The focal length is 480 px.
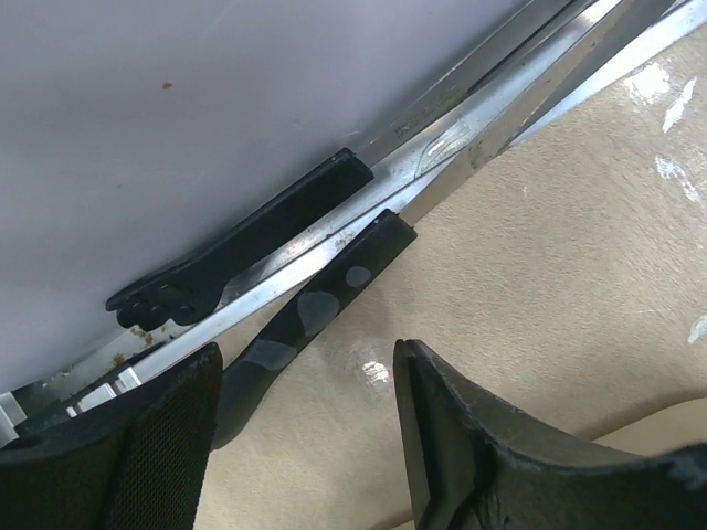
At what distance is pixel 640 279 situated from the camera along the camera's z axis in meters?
0.148

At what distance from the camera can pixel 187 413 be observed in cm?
10.6

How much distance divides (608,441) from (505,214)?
0.081 metres

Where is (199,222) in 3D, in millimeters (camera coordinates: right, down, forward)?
(-50, -14, 152)

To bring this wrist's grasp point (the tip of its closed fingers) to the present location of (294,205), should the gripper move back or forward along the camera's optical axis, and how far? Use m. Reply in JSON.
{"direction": "forward", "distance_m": 0.019}

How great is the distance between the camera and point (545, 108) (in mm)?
148

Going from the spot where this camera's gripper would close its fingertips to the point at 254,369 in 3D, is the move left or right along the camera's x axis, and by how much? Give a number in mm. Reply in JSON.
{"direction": "left", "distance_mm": 22}

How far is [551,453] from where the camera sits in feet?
0.220

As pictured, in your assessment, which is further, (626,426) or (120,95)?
(626,426)

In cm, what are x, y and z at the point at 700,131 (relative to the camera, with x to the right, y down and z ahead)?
(9.9, -3.8, 13.7)

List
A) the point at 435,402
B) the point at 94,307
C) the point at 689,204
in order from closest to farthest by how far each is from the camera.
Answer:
the point at 435,402 < the point at 689,204 < the point at 94,307

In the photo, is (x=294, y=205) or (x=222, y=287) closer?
(x=294, y=205)

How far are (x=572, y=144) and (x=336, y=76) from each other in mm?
80

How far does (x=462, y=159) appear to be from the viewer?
0.517ft

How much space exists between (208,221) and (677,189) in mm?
145

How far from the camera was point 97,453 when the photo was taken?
67mm

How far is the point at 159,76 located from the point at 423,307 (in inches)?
4.54

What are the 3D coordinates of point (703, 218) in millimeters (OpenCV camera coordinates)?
(102, -14, 140)

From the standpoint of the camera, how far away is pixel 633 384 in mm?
153

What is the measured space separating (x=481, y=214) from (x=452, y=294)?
0.093ft

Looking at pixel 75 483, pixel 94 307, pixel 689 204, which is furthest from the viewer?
pixel 94 307

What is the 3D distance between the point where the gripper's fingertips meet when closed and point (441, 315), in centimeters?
4.6

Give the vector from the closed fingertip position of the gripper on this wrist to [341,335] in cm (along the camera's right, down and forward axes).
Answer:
(0.7, 0.1, 2.9)

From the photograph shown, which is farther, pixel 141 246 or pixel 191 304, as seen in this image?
pixel 191 304

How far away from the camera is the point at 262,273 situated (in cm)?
18.5

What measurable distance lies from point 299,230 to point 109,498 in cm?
11.7

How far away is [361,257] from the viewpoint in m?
0.154
